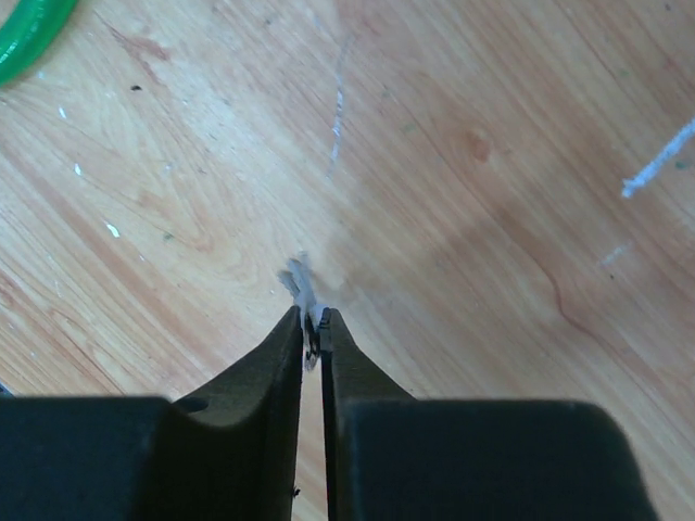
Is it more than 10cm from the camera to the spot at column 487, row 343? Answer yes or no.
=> Yes.
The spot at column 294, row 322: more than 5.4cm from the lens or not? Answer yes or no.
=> Yes.
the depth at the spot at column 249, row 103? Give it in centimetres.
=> About 14.8cm.
